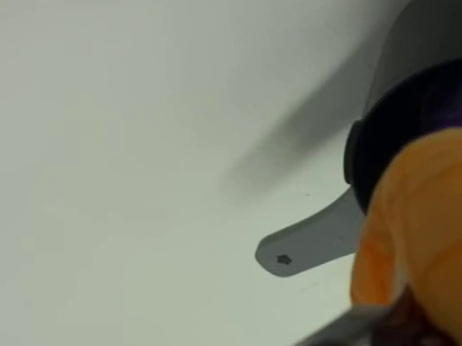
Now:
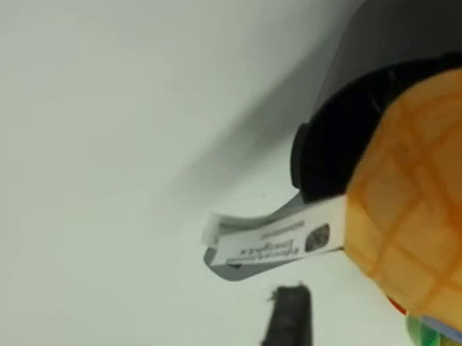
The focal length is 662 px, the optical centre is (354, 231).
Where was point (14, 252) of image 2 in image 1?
[63, 257]
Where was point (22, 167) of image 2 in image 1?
[72, 173]
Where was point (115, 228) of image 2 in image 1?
[162, 230]
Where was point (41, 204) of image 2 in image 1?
[90, 209]
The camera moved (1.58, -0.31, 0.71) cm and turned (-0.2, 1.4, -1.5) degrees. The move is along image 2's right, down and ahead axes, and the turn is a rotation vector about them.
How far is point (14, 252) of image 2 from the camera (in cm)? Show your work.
In image 1: (63, 257)
Lens distortion: small
Corrected for the turn = (63, 257) rotated by (0.2, -1.4, 1.5) degrees = (43, 247)
Parallax in x = 43 - 14 = 29 px
Pixels from centre = 43 - 354 = -311 px
Depth = (focal length * move right - pixels from centre * move ahead) / parallax = (662 * 1.58 - (-311) * 0.71) / 29 = (1045.96 - (-220.81)) / 29 = 1266.77 / 29 = 43.7 cm
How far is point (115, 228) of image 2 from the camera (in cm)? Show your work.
In image 1: (162, 230)
Lens distortion: small
Corrected for the turn = (162, 230) rotated by (0.2, -1.4, 1.5) degrees = (144, 222)
Parallax in x = 144 - 115 = 29 px
Pixels from centre = 144 - 354 = -210 px
Depth = (focal length * move right - pixels from centre * move ahead) / parallax = (662 * 1.58 - (-210) * 0.71) / 29 = (1045.96 - (-149.1)) / 29 = 1195.06 / 29 = 41.2 cm
